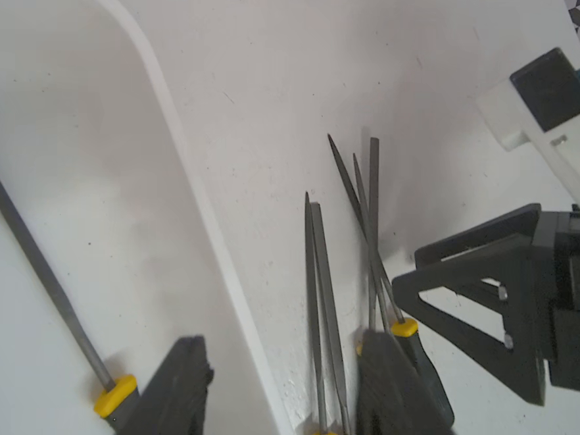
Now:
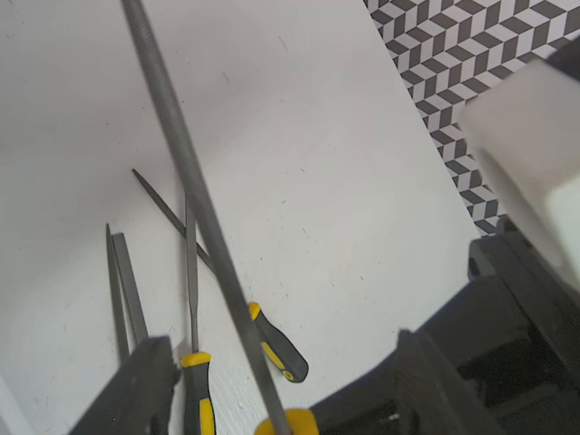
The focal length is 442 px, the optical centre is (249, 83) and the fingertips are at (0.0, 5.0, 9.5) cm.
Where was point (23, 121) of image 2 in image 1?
[243, 78]
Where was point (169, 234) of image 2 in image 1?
[350, 216]
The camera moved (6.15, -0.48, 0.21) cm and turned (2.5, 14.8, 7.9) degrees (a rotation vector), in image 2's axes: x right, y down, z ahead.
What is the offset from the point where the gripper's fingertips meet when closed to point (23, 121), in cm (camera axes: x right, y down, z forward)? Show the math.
In image 1: (243, 78)
Lens distortion: small
With the camera's turn undone = (243, 78) rotated by (-2.5, -14.8, -7.9) degrees = (127, 107)
Shift in x = 127 - 23 = 104 px
Pixels from centre = 127 - 249 = -122 px
Depth = (focal length · move right - pixels from centre · move ahead) / shift = (442 · 6.15 - (-122) · 0.21) / 104 = (2718.3 - (-25.62)) / 104 = 2743.92 / 104 = 26.4 cm
Right of the camera ≈ -13.6 cm
Down from the camera ≈ 2.1 cm
From the fingertips = (right, down, depth) - fingertips = (-13.6, 2.1, 26.4) - (0.0, 5.0, 9.5) = (-13.6, -2.9, 16.9) cm
Would closing now pinch that exact spot? no
